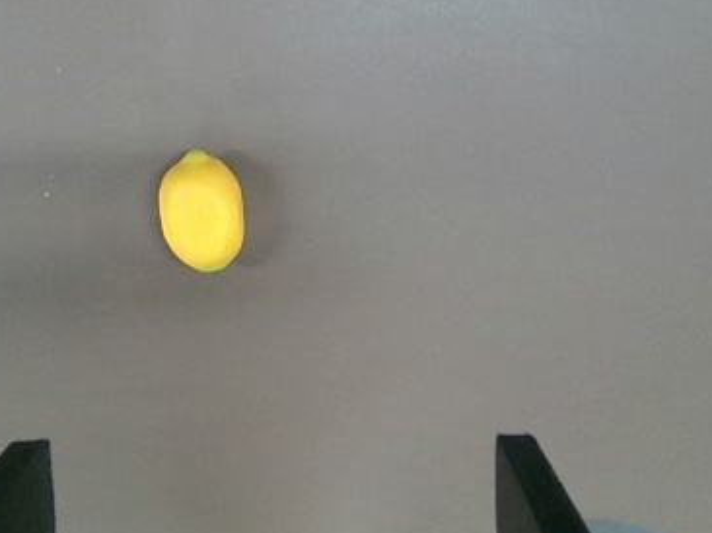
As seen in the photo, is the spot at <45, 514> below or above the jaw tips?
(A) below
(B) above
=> A
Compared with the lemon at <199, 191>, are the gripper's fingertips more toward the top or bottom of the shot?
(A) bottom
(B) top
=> A
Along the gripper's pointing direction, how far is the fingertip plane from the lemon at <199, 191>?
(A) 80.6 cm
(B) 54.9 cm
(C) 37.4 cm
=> C
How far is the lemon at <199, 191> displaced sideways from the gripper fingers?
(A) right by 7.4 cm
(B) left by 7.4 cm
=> B
